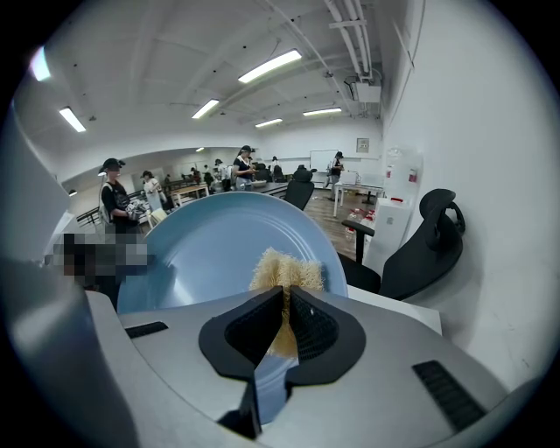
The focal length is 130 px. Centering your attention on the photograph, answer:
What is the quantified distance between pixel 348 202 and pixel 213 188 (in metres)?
4.574

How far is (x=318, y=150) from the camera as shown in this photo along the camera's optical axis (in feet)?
16.080

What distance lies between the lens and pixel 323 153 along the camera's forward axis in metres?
4.851

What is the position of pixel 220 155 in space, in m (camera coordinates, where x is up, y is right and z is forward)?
(3.099, -2.931, 5.200)

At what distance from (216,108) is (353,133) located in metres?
4.955

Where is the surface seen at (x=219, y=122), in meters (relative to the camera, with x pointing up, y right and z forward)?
(3.933, -2.603, 4.074)

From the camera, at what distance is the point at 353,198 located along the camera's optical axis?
14.287 feet

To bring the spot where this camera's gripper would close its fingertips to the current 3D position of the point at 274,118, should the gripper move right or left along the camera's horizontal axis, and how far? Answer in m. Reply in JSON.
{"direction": "left", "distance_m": 0.506}

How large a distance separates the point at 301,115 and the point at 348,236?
4978 millimetres

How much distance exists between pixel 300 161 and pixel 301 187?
4.807 metres

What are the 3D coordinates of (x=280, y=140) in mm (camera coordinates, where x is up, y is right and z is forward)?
(3868, -279, 5510)

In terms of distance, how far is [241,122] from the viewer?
4.806m

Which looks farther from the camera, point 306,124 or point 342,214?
point 306,124

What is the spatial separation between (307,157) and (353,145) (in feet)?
6.305

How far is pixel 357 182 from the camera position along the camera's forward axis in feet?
8.008

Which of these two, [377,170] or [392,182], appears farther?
[377,170]

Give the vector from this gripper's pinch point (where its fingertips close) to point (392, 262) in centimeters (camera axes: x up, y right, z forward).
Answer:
(-16.5, 60.7, 51.4)

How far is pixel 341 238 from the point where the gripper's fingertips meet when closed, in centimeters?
218.1

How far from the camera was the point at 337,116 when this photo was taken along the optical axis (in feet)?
13.196

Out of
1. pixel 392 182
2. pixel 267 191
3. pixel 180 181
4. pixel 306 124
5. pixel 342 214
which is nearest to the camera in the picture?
pixel 392 182

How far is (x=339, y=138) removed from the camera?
4366 mm

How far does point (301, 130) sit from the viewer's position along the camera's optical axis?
4902 millimetres

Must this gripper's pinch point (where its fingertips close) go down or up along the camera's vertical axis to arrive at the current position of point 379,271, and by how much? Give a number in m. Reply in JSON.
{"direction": "down", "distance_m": 0.433}

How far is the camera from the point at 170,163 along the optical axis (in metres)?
3.698

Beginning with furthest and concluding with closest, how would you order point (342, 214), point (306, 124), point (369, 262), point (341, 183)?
point (306, 124)
point (342, 214)
point (341, 183)
point (369, 262)

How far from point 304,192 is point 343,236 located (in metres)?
1.241

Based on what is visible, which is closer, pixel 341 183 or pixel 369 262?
pixel 369 262
